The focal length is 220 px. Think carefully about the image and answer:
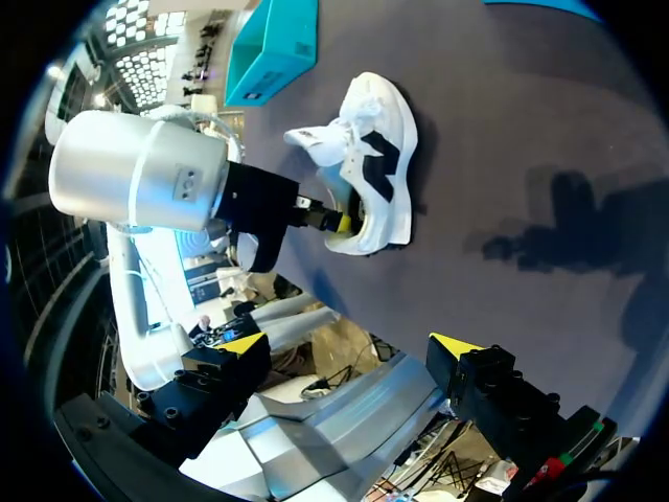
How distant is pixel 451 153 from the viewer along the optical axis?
0.254m

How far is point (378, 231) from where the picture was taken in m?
0.289

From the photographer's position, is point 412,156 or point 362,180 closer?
point 362,180

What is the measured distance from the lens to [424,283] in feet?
1.137

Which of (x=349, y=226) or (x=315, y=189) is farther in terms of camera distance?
(x=315, y=189)

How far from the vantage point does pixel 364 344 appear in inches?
74.88

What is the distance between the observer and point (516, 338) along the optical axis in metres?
0.236

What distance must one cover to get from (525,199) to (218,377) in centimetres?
31.6

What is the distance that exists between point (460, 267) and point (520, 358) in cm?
18.0

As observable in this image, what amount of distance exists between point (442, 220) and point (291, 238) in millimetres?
480

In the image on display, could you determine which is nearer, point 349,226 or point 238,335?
point 349,226

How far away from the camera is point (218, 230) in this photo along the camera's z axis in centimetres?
235.4

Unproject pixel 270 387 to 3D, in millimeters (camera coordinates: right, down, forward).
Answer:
(-1156, 1906, 2659)

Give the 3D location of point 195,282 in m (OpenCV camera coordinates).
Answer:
(-3.671, 0.619, 4.319)

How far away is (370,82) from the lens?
0.241 metres

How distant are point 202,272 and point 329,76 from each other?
5.373 m

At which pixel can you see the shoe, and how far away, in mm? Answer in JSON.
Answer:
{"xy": [376, 157], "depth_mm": 255}

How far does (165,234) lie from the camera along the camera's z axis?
129.5 cm
